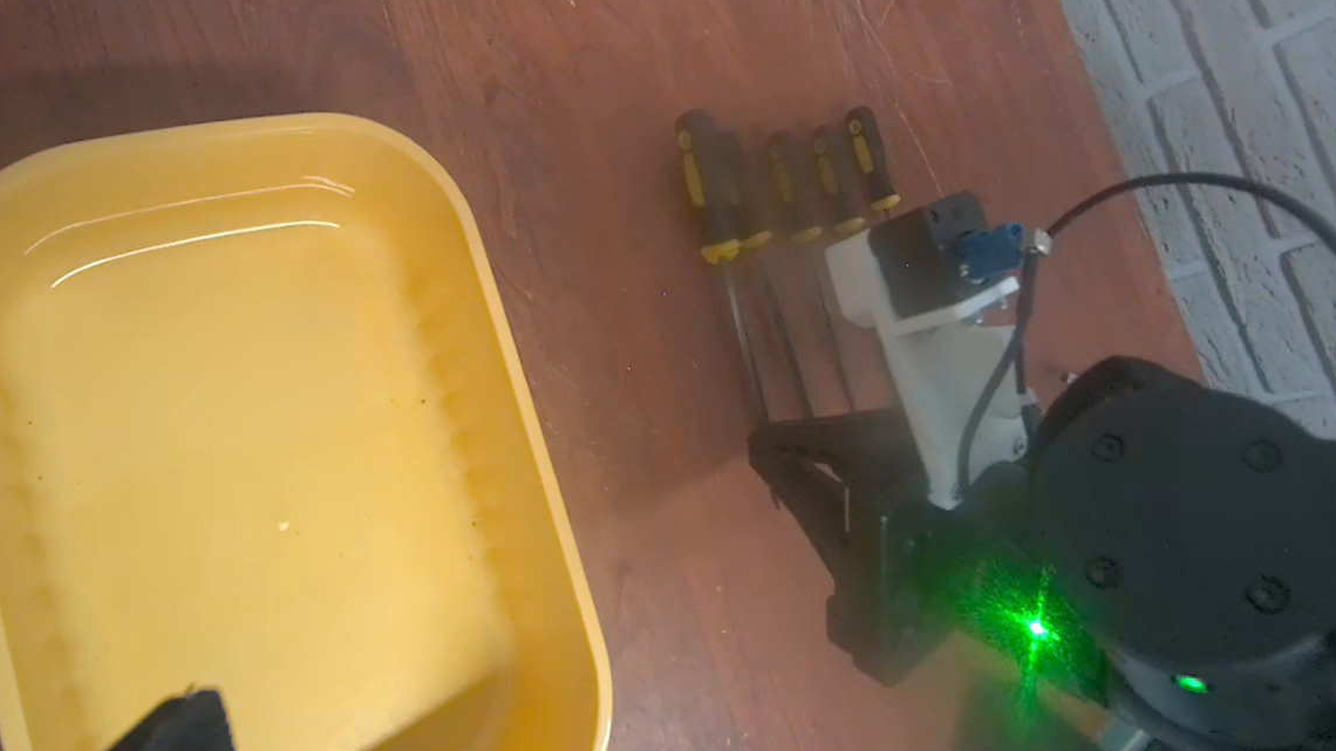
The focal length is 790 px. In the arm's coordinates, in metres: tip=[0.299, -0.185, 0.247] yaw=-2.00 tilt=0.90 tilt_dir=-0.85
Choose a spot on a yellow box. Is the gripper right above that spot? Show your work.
Yellow box: at (254, 499)
Going straight down, the gripper lands at: (306, 612)
Gap right in the image ~ -0.022 m
Gap up in the image ~ 0.037 m
Image right, in the arm's axes = (cos(yaw), sin(yaw)) = (cos(-2.00), sin(-2.00)) = (-0.416, -0.909)
Image up, in the arm's axes = (-sin(yaw), cos(yaw)) = (0.909, -0.416)
Move = gap right * image right + gap up * image up = -0.022 * (-0.416, -0.909) + 0.037 * (0.909, -0.416) = (0.043, 0.005) m
New position = tip + move = (0.299, -0.185) + (0.043, 0.005) = (0.342, -0.180) m
Distance to move = sqrt(0.043**2 + 0.005**2) = 0.043 m
Lined up (within 0.02 m)? 0.043 >= 0.02, so no
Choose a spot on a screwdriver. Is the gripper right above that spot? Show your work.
Screwdriver: at (700, 138)
Going straight down, the gripper lands at: (306, 612)
Gap right in the image ~ 0.183 m
Gap up in the image ~ 0.225 m
Image right, in the arm's axes = (cos(yaw), sin(yaw)) = (cos(-2.00), sin(-2.00)) = (-0.416, -0.909)
Image up, in the arm's axes = (-sin(yaw), cos(yaw)) = (0.909, -0.416)
Move = gap right * image right + gap up * image up = 0.183 * (-0.416, -0.909) + 0.225 * (0.909, -0.416) = (0.128, -0.260) m
New position = tip + move = (0.299, -0.185) + (0.128, -0.260) = (0.427, -0.445) m
Distance to move = sqrt(0.128**2 + (-0.260)**2) = 0.290 m
Lined up (within 0.02 m)? 0.290 >= 0.02, so no
